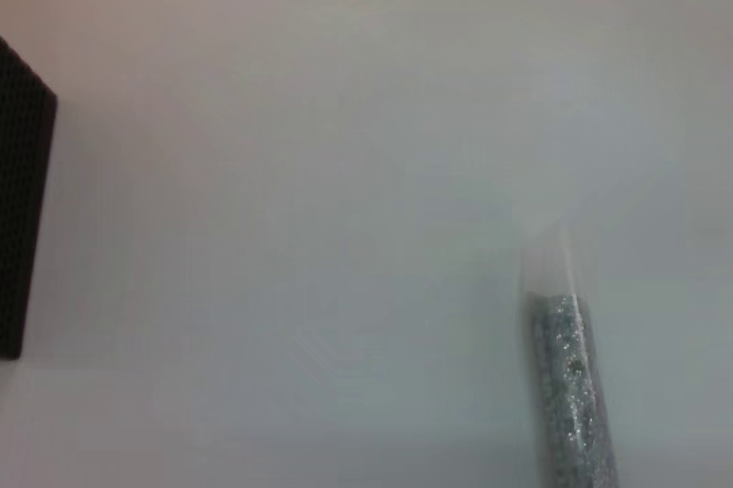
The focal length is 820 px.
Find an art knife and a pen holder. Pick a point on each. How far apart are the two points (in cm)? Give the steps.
Art knife: at (577, 456), depth ≈ 19.8 cm
Pen holder: at (18, 218), depth ≈ 20.3 cm
Difference in the image plane ≈ 14.7 cm
Depth difference = 20.3 - 19.8 = 0.5 cm
Distance = √(difference in the image plane² + depth difference²) = √(14.7² + 0.5²) = 14.7 cm
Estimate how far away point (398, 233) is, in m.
0.21
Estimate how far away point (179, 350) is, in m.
0.20
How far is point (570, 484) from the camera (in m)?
0.20
